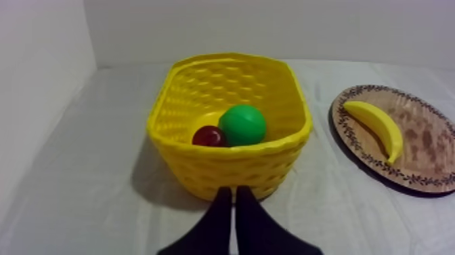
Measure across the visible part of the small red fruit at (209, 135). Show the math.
True size ≈ 4.1 cm
Opposite edges: (193, 134), (223, 136)
Size in pixels = sqrt((223 - 193)^2 + (136 - 134)^2) = 30 px
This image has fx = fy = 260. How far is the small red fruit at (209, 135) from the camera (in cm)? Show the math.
Depth = focal length * true size / size in pixels = 260 * 4.1 / 30 = 35.5 cm
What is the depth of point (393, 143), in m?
0.363
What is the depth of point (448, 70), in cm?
65.5
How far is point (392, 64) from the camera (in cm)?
67.7
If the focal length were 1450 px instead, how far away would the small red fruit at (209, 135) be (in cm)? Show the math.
Depth = focal length * true size / size in pixels = 1450 * 4.1 / 30 = 198.2 cm
